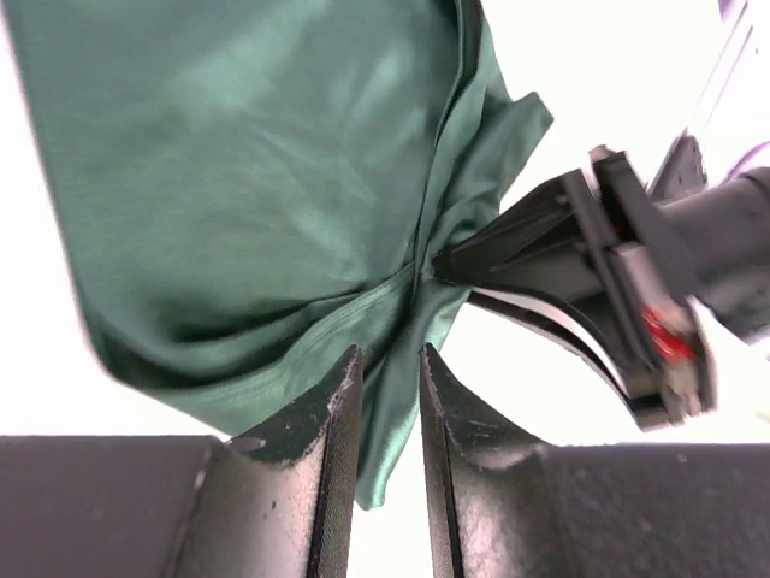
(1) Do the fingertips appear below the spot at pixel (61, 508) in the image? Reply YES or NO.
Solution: NO.
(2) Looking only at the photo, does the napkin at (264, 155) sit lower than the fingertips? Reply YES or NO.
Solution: NO.
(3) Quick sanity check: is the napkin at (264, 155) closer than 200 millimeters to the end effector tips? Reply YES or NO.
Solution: YES.
